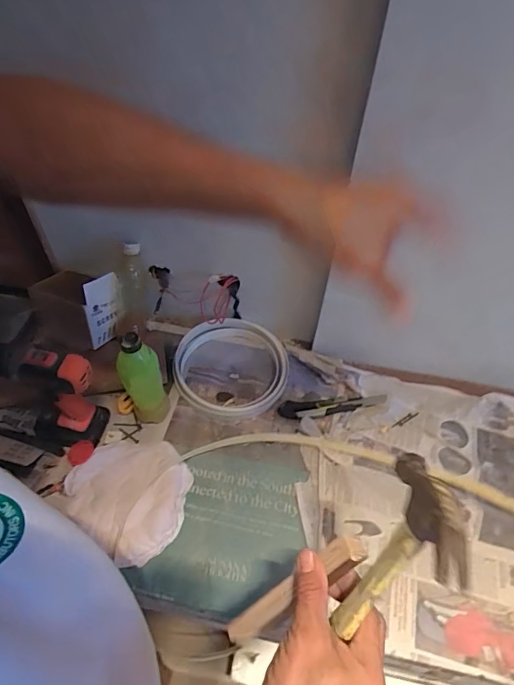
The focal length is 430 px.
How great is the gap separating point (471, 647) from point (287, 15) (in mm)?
830

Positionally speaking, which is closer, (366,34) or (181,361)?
(366,34)

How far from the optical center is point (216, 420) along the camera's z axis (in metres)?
0.79

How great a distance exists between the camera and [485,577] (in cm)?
64.6

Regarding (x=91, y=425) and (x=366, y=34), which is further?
(x=91, y=425)

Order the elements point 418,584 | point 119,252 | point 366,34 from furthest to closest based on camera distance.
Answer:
point 119,252
point 418,584
point 366,34

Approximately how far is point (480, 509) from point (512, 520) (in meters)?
0.04

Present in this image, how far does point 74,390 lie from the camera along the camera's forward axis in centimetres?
61.0

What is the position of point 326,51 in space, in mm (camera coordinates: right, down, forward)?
(92, -390, 580)

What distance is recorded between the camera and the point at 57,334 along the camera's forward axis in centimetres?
91.9

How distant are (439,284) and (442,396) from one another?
22.8 centimetres

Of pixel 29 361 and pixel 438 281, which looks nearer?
pixel 29 361

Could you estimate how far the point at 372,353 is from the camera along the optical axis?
2.832ft

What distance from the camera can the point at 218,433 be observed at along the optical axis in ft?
2.57

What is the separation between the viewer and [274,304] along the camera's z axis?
2.847ft

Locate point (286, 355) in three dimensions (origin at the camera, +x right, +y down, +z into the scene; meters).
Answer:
(0.057, 0.026, 0.848)

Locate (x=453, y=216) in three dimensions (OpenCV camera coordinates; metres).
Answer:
(0.286, -0.183, 0.634)

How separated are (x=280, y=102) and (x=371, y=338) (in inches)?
17.38

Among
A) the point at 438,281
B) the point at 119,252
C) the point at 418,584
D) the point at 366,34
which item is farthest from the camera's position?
the point at 119,252

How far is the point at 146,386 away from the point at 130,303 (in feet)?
0.77

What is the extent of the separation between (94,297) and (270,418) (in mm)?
390

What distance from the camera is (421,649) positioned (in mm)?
591

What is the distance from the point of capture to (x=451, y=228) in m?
0.65
